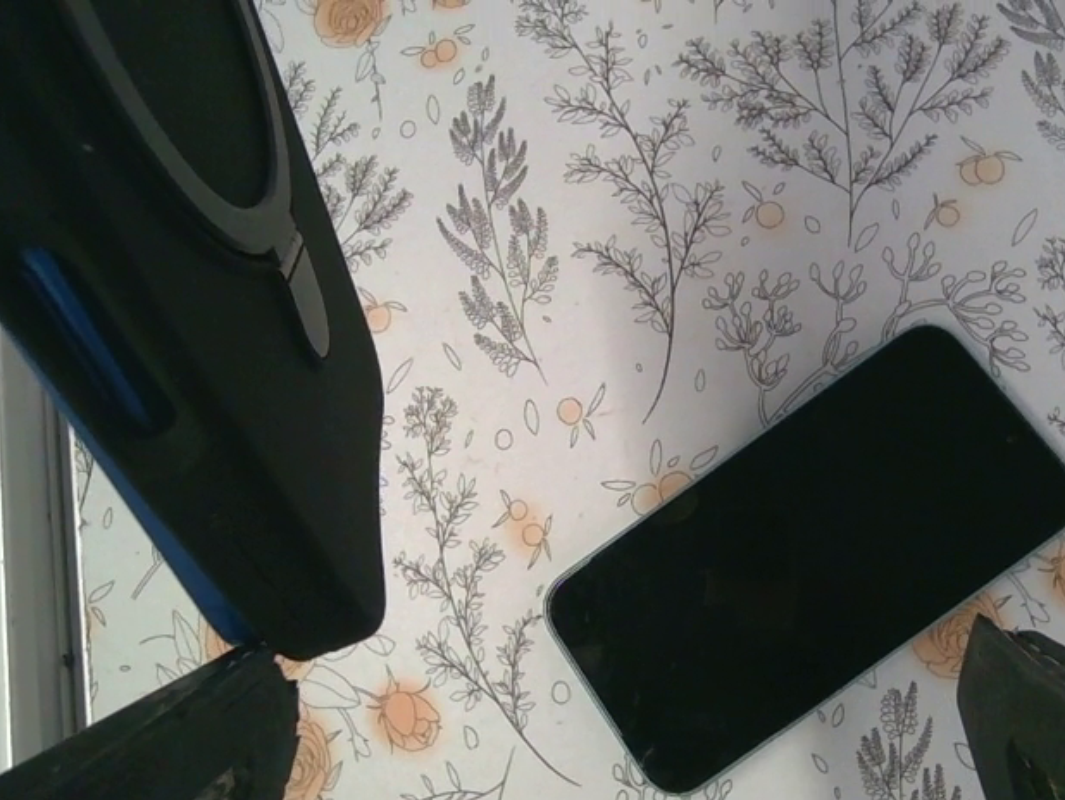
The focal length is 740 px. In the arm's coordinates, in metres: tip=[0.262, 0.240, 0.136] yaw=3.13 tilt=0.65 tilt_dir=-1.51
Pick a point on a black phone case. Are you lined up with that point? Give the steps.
Black phone case: pixel (154, 311)
Spot straight below the gripper: (671, 624)
Error right in the picture ≈ -0.042 m
Error up in the picture ≈ 0.037 m
Picture right, in the arm's axes = (cos(yaw), sin(yaw)) = (cos(3.13), sin(3.13)) = (-1.000, 0.012)
Picture up, in the arm's axes = (-sin(yaw), cos(yaw)) = (-0.012, -1.000)
Move = error right × picture right + error up × picture up = -0.042 × (-1.000, 0.012) + 0.037 × (-0.012, -1.000) = (0.042, -0.038) m
Goal = tip + move = (0.262, 0.240) + (0.042, -0.038) = (0.304, 0.202) m
Length of the move = √(0.042² + (-0.038)²) = 0.057 m
Lined up (within 0.02 m)? 0.057 ≥ 0.02, so no
